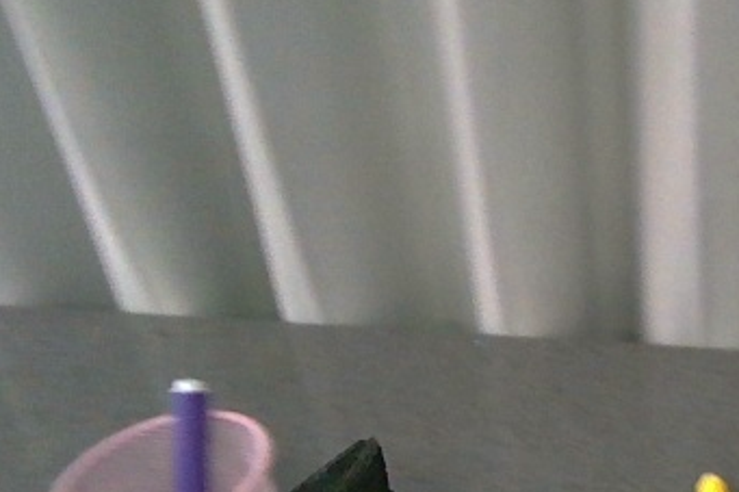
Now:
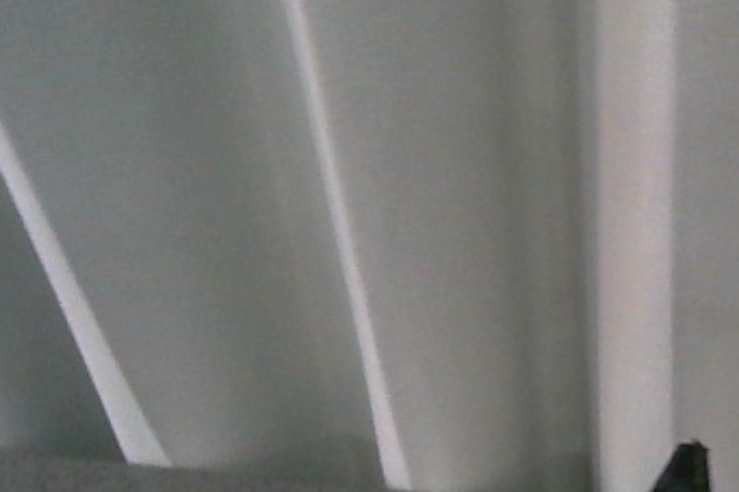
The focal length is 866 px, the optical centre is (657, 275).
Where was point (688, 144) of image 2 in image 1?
[715, 34]
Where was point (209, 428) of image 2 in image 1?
[351, 282]
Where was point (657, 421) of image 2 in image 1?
[692, 255]
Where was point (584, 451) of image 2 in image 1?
[634, 301]
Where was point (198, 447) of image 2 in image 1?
[342, 298]
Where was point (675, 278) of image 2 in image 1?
[706, 136]
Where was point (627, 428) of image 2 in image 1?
[670, 265]
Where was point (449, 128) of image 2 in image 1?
[548, 35]
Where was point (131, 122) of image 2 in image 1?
[323, 35]
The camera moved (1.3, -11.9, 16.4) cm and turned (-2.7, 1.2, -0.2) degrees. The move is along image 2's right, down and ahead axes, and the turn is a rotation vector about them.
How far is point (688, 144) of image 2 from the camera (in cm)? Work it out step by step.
Same point in image 1: (715, 34)
Lens distortion: small
Corrected for the turn = (715, 34) rotated by (2.7, -1.2, 0.2) degrees = (698, -10)
Shift in y = -10 - 144 = -154 px
Pixels from centre = -10 - 275 = -285 px
Depth = (focal length * move down - pixels from centre * move ahead) / shift = (866 * (-11.9) - (-285) * 16.4) / (-154) = (-10305.4 - (-4674)) / (-154) = -5631.4 / (-154) = 36.6 cm
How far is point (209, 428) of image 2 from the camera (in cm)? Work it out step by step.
Same point in image 1: (351, 282)
Lens distortion: small
Corrected for the turn = (351, 282) rotated by (2.7, -1.2, 0.2) degrees = (330, 240)
Shift in y = 240 - 428 = -188 px
Pixels from centre = 240 - 275 = -35 px
Depth = (focal length * move down - pixels from centre * move ahead) / shift = (866 * (-11.9) - (-35) * 16.4) / (-188) = (-10305.4 - (-574)) / (-188) = -9731.4 / (-188) = 51.8 cm
